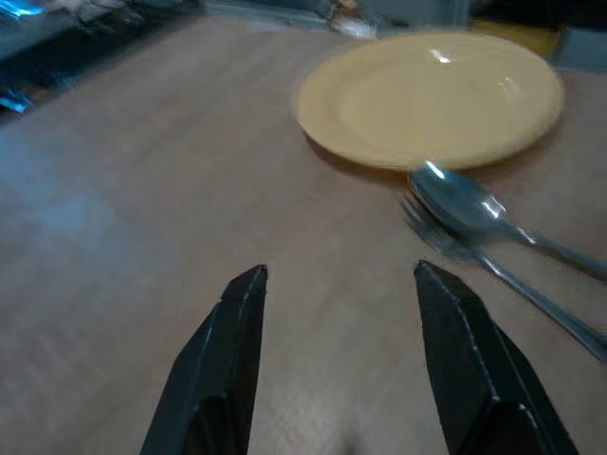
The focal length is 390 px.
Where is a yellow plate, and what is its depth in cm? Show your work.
Position in the image: (451, 99)
Edges: (298, 104), (562, 95)
Apparent size = sqrt((562 - 298)**2 + (104 - 95)**2) = 264 px
Actual size ~ 20.0 cm
Distance = focal length * actual size / apparent size = 390 * 20.0 / 264 = 29.5 cm
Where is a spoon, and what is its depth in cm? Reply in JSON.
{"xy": [467, 209], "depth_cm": 22.9}
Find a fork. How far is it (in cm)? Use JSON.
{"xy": [451, 246], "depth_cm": 22.2}
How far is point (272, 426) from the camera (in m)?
0.175
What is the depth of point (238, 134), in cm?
34.1
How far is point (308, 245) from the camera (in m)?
0.243
